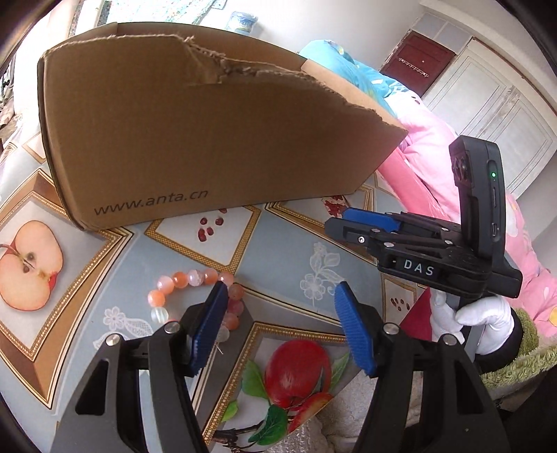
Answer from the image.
Could you estimate how far pixel column 257, row 81 is from the camera? I need it in inches. -> ~3.0 in
What's the depth to pixel column 161, row 294? I need it in inches. -> ~4.0 in
In this picture, how far from the camera is pixel column 161, row 171? I need it in inches. -> ~3.8 in
